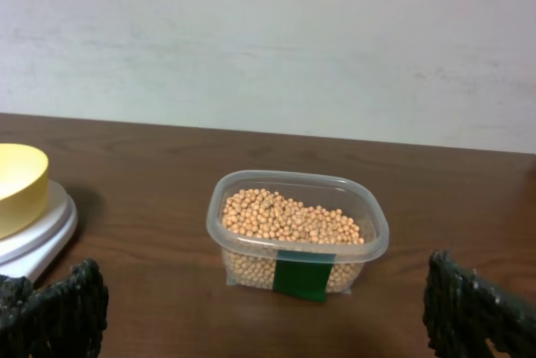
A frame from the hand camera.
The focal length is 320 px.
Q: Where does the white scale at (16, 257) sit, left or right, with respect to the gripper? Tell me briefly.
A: Left, no doubt.
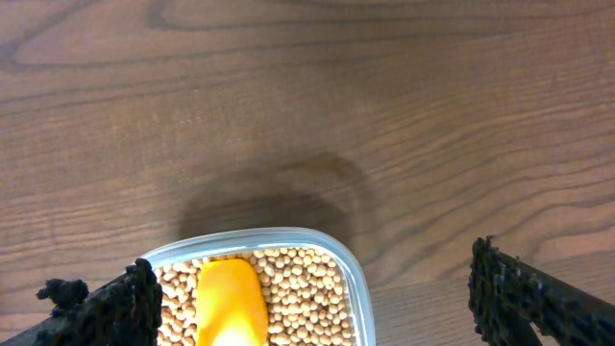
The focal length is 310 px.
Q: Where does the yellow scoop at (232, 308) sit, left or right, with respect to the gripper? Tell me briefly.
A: Left, no doubt.
